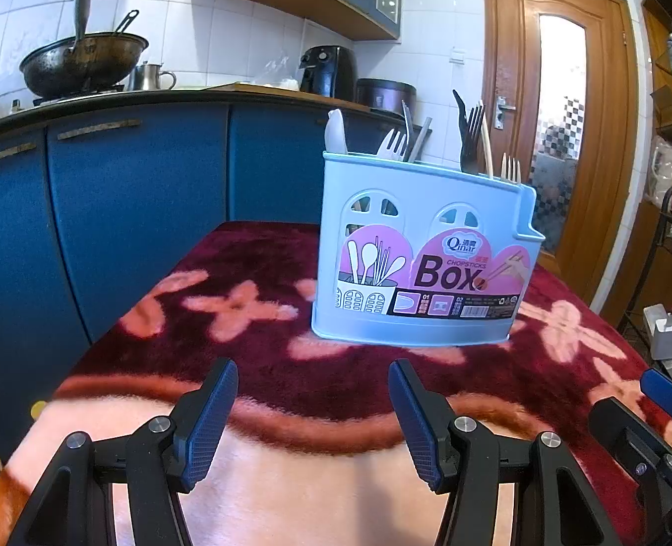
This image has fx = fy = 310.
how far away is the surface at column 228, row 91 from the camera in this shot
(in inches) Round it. 20 in or so.
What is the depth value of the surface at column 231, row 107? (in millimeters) That's 562 mm.
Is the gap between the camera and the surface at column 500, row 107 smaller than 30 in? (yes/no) No
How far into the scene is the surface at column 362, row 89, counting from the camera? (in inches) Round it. Roughly 52 in.
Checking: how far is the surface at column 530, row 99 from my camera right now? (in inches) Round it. About 44 in from the camera.
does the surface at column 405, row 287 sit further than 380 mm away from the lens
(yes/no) No
